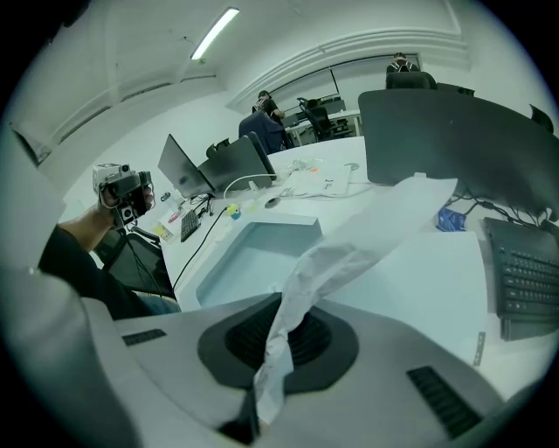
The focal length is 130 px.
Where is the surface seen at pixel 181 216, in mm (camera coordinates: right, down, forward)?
(-919, -89, 1045)

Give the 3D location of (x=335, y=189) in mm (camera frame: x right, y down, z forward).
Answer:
(171, -115, 385)

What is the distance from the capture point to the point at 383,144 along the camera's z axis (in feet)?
0.79

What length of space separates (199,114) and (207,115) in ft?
0.68

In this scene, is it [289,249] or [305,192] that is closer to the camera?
[289,249]

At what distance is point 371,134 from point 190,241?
812mm

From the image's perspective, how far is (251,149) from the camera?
48.0 centimetres

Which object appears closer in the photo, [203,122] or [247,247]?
[247,247]

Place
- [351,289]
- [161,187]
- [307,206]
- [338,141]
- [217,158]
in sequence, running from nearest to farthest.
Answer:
[351,289], [307,206], [217,158], [338,141], [161,187]

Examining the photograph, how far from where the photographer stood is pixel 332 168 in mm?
492

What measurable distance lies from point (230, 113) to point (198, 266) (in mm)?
4252

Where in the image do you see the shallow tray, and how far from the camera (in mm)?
(254, 255), 344 mm

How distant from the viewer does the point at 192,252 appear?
510 mm

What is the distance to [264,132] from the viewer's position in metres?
1.13

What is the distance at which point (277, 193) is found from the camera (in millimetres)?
509

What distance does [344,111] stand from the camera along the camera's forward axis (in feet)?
6.65

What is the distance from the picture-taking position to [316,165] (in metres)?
0.56

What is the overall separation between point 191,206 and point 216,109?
11.037 feet
